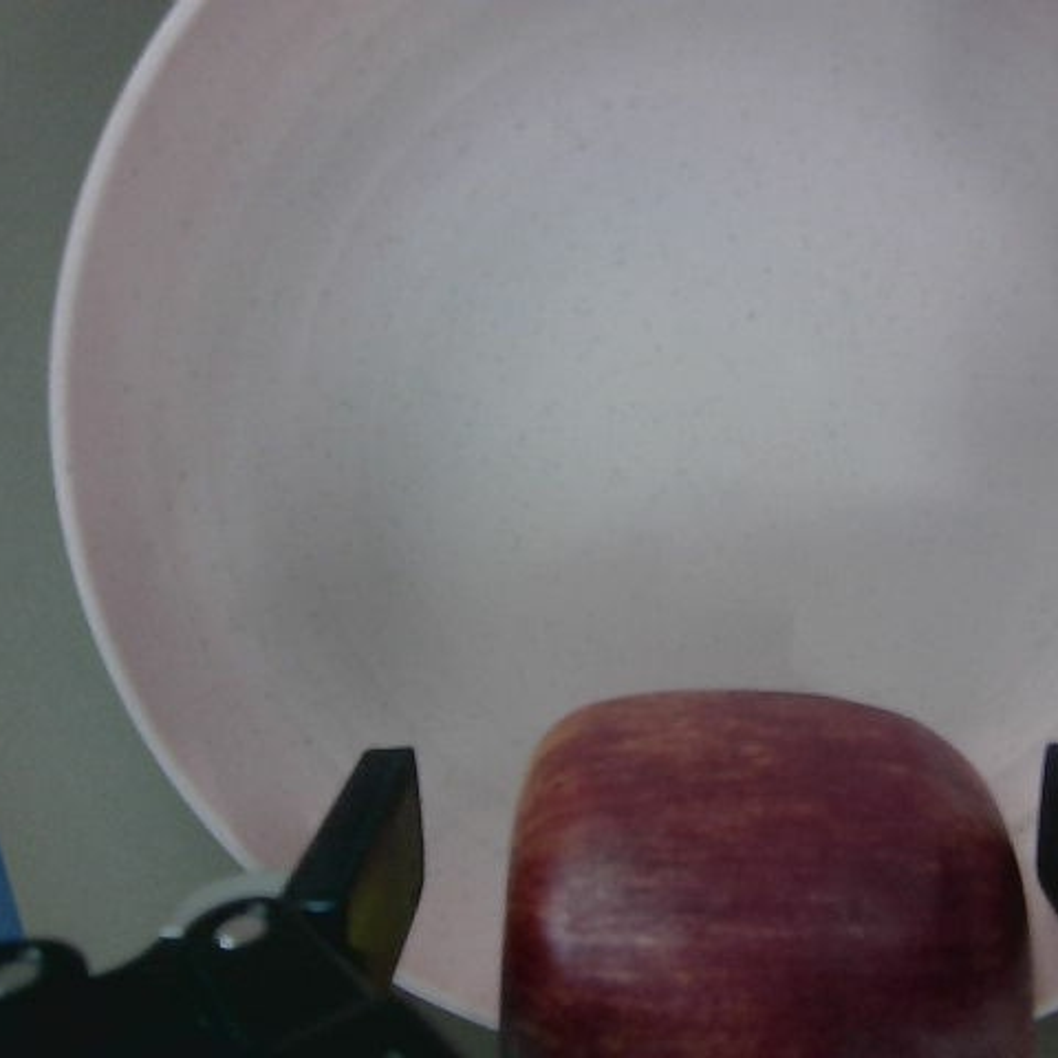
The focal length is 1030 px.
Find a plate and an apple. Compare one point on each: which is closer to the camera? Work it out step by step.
Plate: pixel (534, 358), depth ≈ 16.4 cm
Apple: pixel (754, 871), depth ≈ 11.9 cm
Compare the depths: 11.9 < 16.4
Closer to the camera: apple
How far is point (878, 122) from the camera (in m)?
0.149
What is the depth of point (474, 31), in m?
0.145
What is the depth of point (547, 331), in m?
0.162
